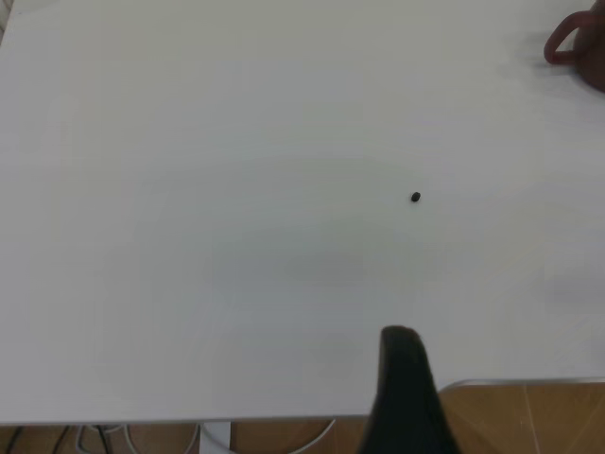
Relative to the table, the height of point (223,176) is 0.0 cm.
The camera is 46.8 cm above the table.
